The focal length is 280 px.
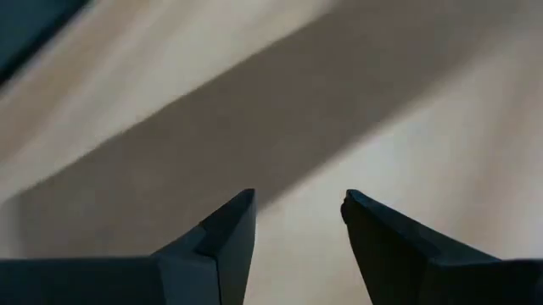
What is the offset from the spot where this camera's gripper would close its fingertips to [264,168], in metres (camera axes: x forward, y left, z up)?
(0.069, 0.018, 0.009)

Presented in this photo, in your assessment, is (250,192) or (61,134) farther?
(61,134)

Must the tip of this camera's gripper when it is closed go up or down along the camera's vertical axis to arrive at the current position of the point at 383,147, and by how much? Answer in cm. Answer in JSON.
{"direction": "up", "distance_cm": 2.2}

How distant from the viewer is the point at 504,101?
182 millimetres

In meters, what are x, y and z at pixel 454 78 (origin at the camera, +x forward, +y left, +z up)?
(0.190, -0.124, 0.052)

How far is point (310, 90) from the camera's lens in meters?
0.195

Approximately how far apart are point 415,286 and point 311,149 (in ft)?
0.405

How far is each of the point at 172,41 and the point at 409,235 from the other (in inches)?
8.72

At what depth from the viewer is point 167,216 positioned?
0.172 m

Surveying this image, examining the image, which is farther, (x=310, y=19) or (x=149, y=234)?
(x=310, y=19)

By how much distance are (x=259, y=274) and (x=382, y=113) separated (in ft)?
0.422

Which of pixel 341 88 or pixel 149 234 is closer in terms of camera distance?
pixel 149 234

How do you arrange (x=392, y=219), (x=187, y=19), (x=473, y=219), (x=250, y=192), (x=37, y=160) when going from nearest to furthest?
(x=392, y=219) → (x=250, y=192) → (x=473, y=219) → (x=37, y=160) → (x=187, y=19)

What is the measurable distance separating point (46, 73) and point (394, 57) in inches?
10.72

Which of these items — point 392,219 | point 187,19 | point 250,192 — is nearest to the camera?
point 392,219

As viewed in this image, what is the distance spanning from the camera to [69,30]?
23.3cm

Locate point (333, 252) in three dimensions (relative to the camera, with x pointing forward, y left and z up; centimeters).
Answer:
(15.8, -3.3, -5.7)

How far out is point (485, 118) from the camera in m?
0.179

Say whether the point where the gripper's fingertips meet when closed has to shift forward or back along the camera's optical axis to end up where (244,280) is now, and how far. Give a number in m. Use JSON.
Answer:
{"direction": "back", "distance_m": 0.021}

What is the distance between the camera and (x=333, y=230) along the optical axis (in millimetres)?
162

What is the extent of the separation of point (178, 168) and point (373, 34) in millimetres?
173

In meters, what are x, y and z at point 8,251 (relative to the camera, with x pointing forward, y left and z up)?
(0.172, 0.169, -0.062)

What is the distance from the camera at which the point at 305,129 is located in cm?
18.5

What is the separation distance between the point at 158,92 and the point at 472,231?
8.87 inches

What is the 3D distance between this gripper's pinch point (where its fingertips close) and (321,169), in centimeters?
6.9

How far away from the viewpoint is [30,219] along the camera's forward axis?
0.179 meters

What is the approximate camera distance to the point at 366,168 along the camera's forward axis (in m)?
0.173
